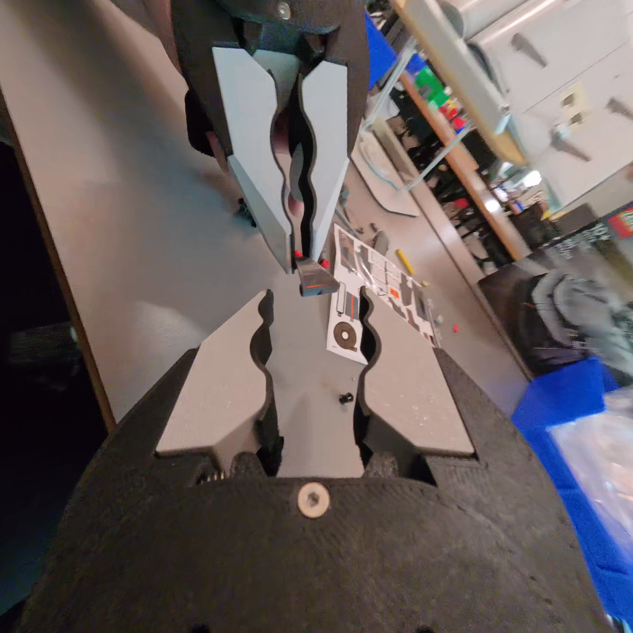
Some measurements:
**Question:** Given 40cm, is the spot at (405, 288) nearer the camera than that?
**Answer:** yes

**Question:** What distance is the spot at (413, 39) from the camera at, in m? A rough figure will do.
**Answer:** ~0.37m

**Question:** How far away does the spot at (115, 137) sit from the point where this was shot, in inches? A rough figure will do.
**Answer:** ~7in

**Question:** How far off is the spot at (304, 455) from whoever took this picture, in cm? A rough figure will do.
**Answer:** ~16cm

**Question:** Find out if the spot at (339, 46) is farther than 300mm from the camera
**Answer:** no

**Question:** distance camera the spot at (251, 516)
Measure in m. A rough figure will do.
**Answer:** ~0.05m

